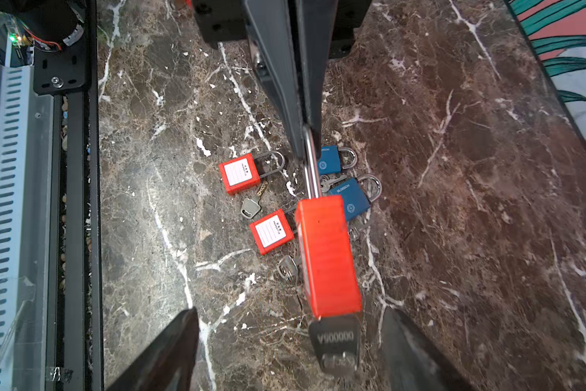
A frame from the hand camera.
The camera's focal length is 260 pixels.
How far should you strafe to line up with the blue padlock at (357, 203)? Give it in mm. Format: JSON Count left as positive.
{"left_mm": -93}
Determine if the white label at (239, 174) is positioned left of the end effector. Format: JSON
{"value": true}
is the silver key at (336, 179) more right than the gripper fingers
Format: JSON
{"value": true}
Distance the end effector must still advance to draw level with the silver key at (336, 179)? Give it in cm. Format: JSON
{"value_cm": 25.5}
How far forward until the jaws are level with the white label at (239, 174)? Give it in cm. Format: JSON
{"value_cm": 24.1}
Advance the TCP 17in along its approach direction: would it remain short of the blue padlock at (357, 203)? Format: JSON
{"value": false}
